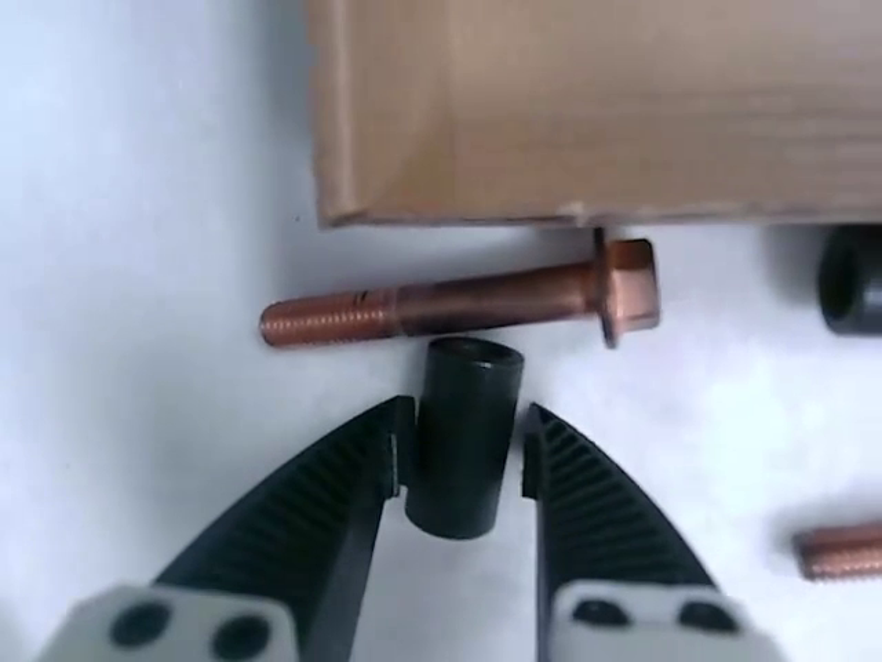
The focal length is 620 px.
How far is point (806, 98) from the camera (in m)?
0.097
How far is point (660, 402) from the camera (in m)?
0.110
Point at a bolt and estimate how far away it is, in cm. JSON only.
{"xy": [455, 302], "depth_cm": 10.8}
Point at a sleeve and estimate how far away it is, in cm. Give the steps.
Pixel: (466, 455)
Edge pixels: (446, 538), (478, 340)
Apparent size = √((478 - 446)² + (538 - 340)²) = 201 px
Actual size ≈ 3.9 cm
Depth = focal length × actual size / apparent size = 620 × 3.9 / 201 = 12.0 cm
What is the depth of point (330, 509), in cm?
9.7
